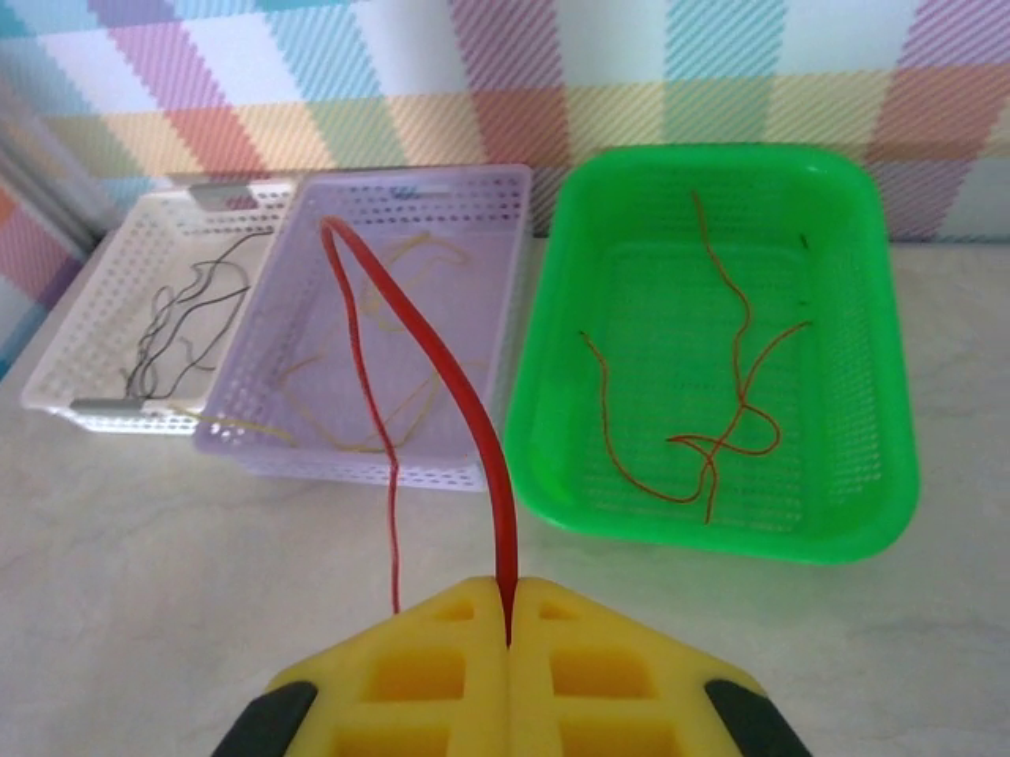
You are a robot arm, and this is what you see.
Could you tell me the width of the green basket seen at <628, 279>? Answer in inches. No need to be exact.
10in
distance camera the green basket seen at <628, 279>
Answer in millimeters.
618mm
